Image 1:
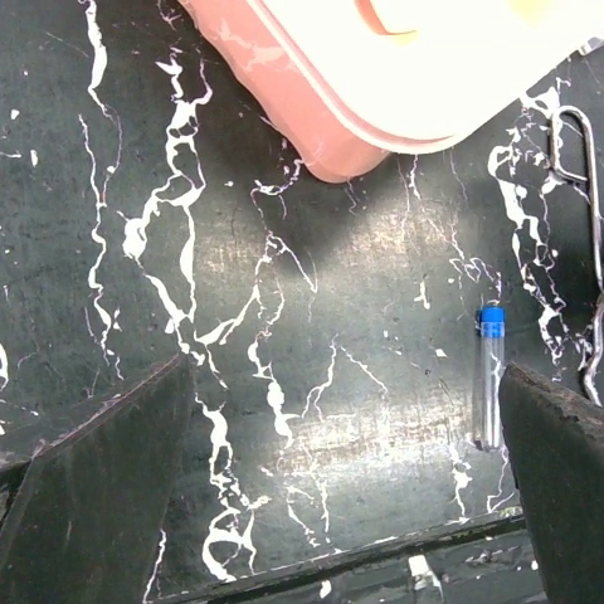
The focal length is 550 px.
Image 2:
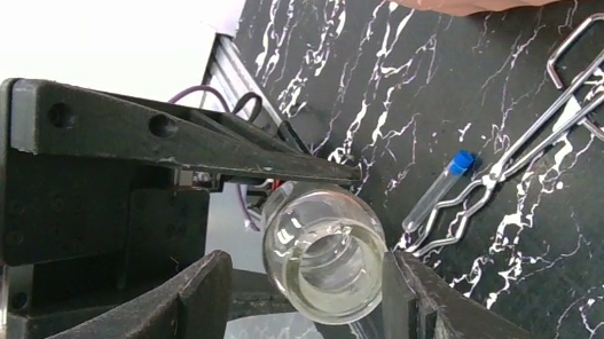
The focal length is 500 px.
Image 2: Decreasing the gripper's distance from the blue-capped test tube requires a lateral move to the right.
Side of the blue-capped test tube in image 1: right.
